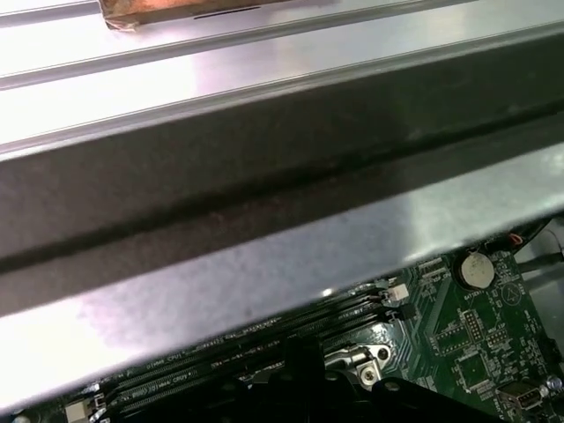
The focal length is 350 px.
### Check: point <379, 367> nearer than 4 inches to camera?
no

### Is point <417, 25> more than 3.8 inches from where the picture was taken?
yes

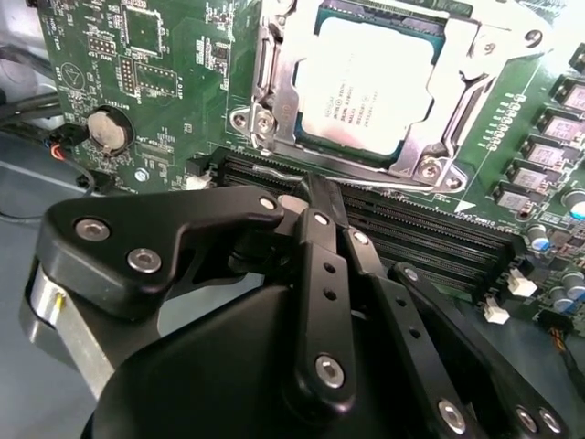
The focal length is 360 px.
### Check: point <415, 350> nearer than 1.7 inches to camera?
no

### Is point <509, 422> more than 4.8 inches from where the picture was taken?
no

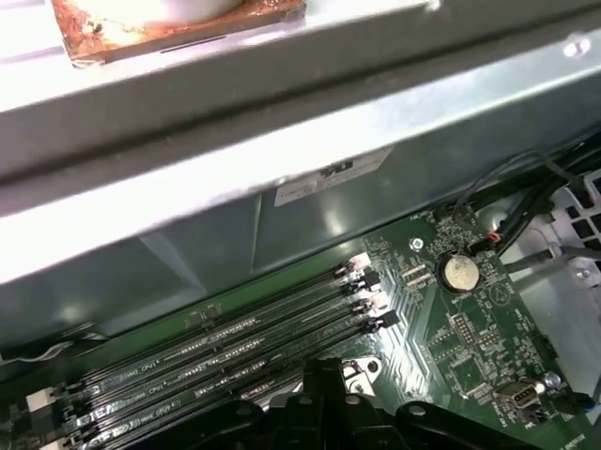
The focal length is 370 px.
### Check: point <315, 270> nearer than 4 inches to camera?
no

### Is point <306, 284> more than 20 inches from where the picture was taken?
no

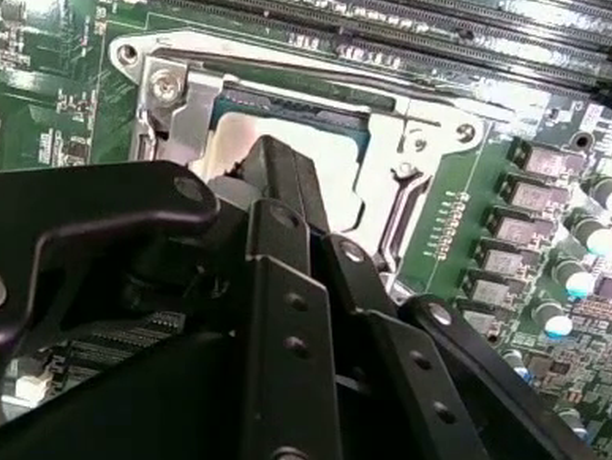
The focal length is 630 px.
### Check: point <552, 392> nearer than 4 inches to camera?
no

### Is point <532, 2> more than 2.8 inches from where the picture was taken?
yes

